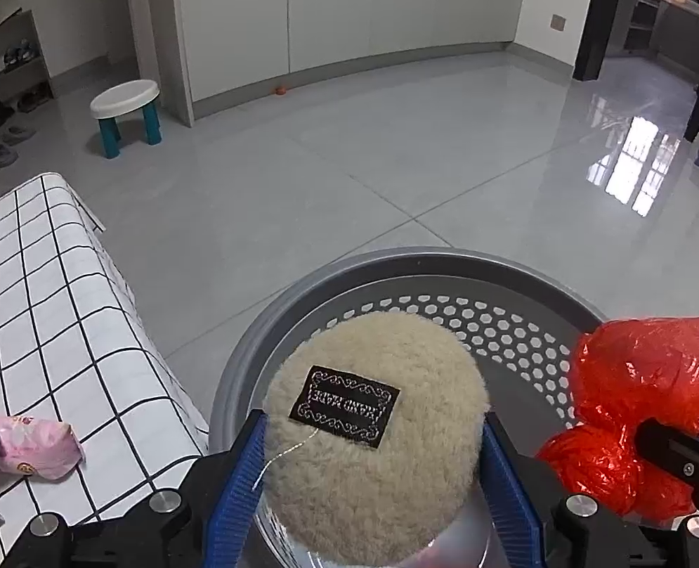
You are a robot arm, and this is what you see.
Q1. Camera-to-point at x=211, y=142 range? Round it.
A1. approximately 1.35 metres

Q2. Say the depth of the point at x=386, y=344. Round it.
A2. approximately 0.11 metres

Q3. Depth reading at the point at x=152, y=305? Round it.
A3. approximately 0.87 metres

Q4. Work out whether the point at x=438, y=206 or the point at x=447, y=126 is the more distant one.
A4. the point at x=447, y=126

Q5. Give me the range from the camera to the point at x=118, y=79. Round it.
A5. approximately 1.98 metres

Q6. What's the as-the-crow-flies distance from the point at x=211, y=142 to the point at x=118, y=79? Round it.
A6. approximately 1.25 metres

